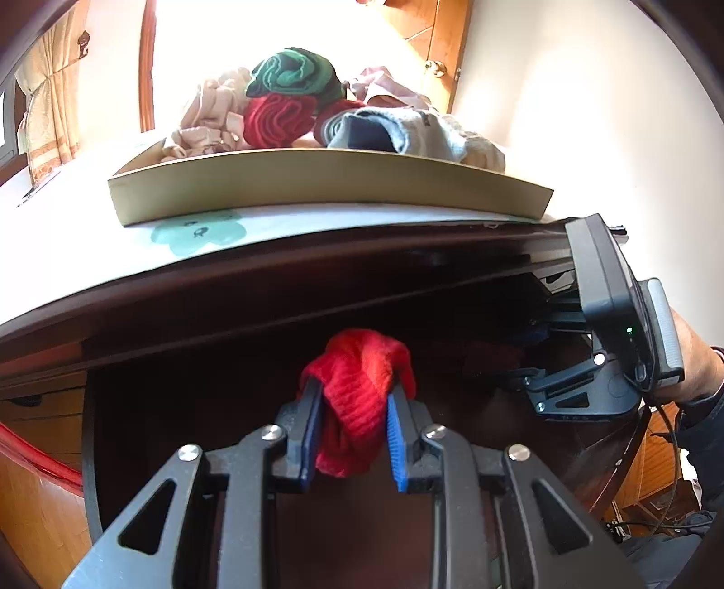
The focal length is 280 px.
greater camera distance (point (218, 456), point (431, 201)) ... point (431, 201)
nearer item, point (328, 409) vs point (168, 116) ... point (328, 409)
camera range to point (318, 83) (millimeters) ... 162
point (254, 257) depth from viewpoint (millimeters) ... 101
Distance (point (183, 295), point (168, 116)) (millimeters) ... 1201
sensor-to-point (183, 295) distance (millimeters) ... 92
